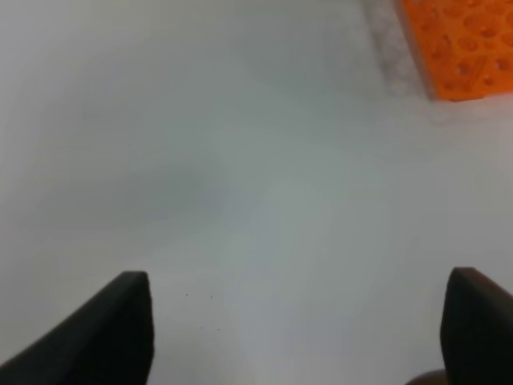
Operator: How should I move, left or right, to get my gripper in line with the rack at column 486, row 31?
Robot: right
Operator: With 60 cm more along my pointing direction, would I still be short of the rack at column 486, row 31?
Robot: no
